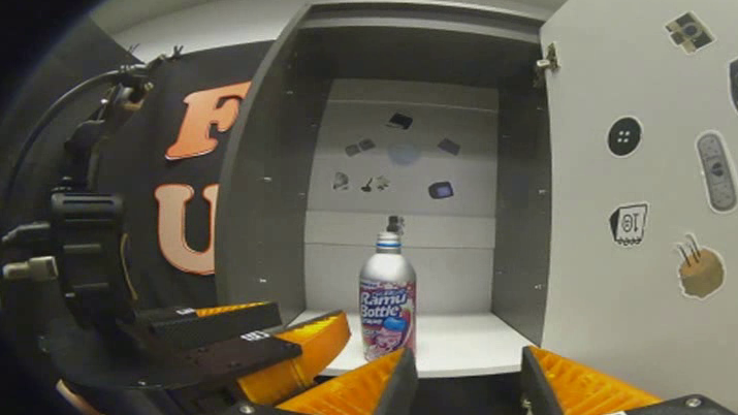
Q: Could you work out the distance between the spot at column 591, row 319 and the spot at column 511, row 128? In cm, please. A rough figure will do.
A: 44 centimetres
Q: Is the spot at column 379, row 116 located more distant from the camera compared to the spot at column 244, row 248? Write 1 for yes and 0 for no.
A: 1
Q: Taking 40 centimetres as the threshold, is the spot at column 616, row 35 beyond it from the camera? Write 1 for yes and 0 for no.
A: 0
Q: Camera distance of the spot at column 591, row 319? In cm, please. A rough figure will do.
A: 23 centimetres
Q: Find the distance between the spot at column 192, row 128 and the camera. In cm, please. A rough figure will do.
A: 90 centimetres
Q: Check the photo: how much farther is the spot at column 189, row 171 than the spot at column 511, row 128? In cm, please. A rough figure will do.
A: 32 centimetres
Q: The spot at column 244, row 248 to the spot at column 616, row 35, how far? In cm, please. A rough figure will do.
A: 48 centimetres
